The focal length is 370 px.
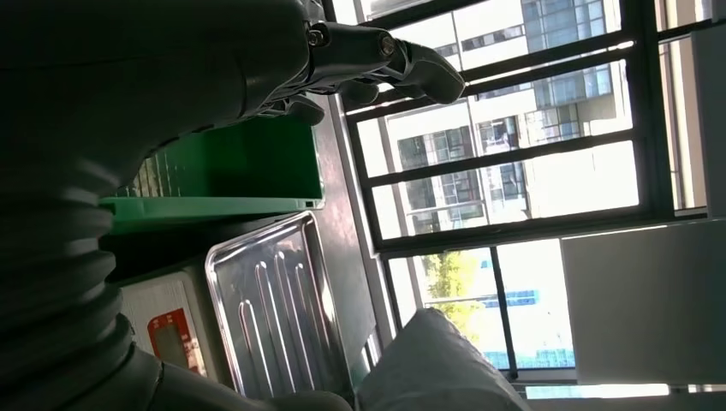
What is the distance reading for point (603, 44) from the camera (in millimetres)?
2660

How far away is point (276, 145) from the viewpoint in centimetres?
50.9

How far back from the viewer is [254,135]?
0.52m
